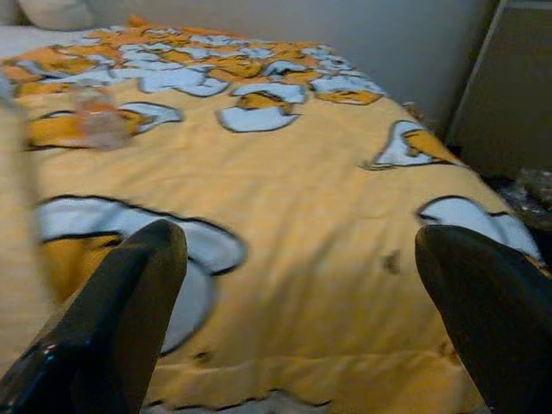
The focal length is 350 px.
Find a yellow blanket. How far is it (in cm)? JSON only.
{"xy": [299, 181], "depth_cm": 37.9}
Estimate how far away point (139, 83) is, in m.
0.62
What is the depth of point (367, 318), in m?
0.30
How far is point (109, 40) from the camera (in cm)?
101.5
